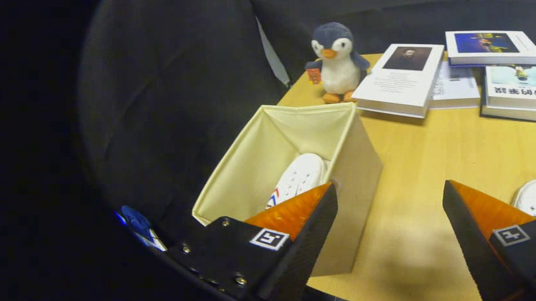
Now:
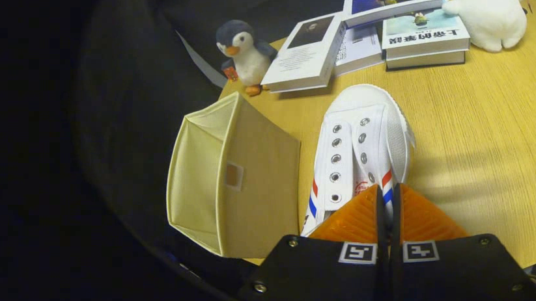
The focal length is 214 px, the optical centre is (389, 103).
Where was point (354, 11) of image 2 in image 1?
[459, 50]
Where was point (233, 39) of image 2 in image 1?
[334, 43]
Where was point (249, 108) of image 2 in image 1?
[358, 124]
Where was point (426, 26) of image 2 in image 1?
[527, 82]
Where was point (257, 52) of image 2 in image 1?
[351, 62]
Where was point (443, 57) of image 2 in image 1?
[535, 114]
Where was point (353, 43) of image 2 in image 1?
[451, 80]
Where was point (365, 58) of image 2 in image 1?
[464, 99]
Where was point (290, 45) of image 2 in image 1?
[386, 65]
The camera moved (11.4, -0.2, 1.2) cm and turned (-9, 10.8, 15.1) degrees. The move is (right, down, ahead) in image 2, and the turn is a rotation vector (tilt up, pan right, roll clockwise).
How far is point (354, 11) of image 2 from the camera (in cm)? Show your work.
In image 1: (459, 50)
Lens distortion: too large to triangulate
Depth by eye ≈ 46.6 cm
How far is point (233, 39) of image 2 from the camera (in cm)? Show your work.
In image 1: (334, 43)
Lens distortion: too large to triangulate
Depth by eye ≈ 38.2 cm
